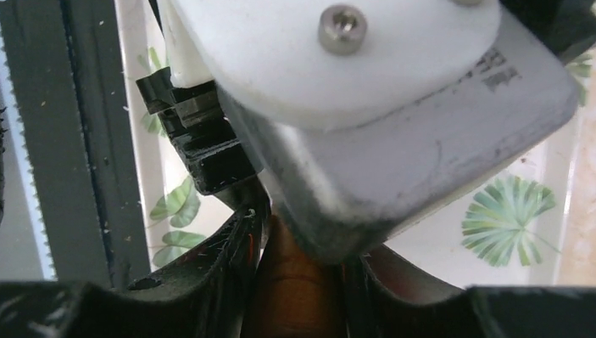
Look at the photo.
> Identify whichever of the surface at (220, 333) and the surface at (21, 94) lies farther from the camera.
The surface at (21, 94), I'd say.
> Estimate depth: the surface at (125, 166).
The depth is 29.9 centimetres.
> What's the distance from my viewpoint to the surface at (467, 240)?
Looks like 27.4 centimetres.
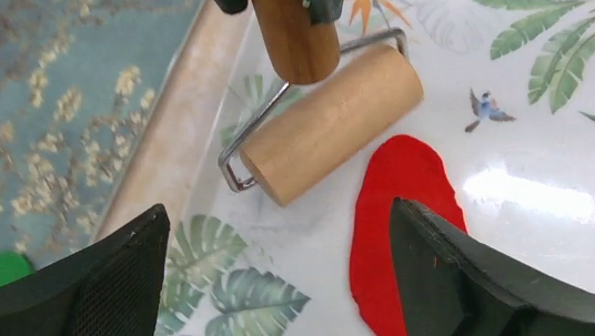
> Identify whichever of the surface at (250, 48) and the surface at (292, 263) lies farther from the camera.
The surface at (250, 48), I'd say.
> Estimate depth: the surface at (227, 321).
The depth is 30.8 centimetres.
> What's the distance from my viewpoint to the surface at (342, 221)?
Looks like 31.1 centimetres.
